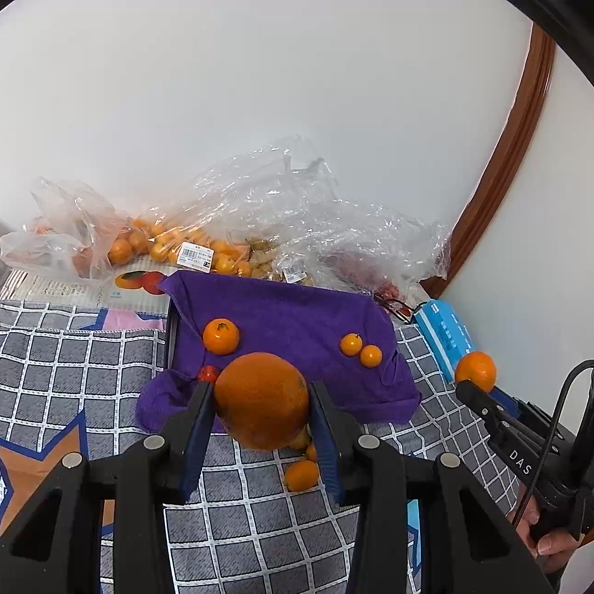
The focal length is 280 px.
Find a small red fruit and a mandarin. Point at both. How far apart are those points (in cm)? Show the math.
Small red fruit: pixel (208, 373), depth ~ 29.1 cm
Mandarin: pixel (221, 336), depth ~ 31.5 cm
Offset in the image plane ~ 4.0 cm
Depth offset = 31.5 - 29.1 = 2.4 cm
Total distance = sqrt(offset in the image plane**2 + depth offset**2) = sqrt(4.0**2 + 2.4**2) = 4.7 cm
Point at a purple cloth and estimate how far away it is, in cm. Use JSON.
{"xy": [292, 306], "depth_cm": 42.7}
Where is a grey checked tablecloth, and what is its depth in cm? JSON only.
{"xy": [59, 365], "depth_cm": 26.1}
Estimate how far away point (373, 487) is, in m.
0.055
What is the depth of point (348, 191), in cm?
48.8
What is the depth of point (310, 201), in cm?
41.8
